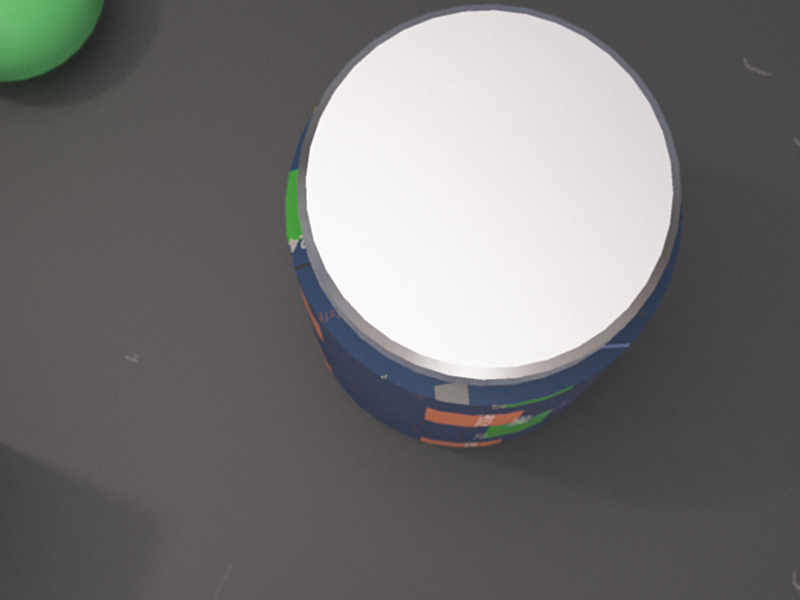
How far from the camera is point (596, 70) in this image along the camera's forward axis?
13.17 inches

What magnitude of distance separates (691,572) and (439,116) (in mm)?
172

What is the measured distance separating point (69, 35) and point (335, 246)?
142 millimetres

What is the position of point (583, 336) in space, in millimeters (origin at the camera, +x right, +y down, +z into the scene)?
(36, 7, 325)

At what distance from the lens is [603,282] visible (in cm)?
32.7

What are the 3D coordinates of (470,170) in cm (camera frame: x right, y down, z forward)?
(1.4, -2.6, 33.1)

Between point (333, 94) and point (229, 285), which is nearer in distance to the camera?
point (333, 94)

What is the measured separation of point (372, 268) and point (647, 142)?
60 mm

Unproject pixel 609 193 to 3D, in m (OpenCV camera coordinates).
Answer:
(0.041, -0.021, 0.330)

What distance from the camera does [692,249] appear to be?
46.1 centimetres

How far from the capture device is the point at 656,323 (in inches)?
18.02

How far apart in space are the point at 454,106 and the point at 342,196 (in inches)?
1.13

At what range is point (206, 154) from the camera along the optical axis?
1.525 ft

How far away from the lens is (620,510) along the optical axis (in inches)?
17.68

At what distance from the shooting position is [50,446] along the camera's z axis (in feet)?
1.480

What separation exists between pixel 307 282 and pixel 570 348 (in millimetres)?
58

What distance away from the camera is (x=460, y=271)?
1.074ft

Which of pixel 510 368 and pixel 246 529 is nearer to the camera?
pixel 510 368

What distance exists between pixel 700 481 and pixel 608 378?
0.121 ft

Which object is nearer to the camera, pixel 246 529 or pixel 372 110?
pixel 372 110

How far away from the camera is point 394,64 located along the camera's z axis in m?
0.334
